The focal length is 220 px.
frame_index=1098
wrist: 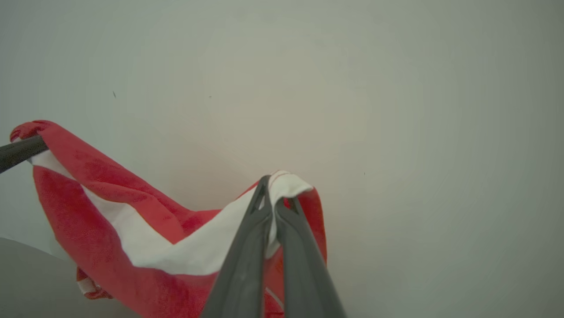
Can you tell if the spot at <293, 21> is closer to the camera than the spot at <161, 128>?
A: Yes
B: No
A

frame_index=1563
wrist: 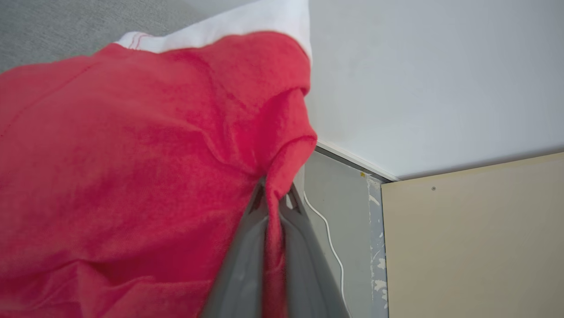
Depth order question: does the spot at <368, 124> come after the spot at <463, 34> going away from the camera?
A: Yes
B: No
A

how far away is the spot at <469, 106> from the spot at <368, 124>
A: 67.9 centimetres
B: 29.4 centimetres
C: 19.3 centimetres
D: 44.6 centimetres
C

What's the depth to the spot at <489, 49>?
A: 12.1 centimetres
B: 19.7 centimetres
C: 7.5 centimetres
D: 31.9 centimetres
D

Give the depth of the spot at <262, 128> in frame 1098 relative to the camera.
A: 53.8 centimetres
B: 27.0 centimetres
B

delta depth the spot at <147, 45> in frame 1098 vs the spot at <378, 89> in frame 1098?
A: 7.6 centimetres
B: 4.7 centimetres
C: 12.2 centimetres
A

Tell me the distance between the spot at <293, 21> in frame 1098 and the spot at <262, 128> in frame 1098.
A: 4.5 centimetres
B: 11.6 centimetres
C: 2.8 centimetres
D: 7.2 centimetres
B

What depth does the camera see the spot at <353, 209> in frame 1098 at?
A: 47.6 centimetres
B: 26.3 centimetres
B

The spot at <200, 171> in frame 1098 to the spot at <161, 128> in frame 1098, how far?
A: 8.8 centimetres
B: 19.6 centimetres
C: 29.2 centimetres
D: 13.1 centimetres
A

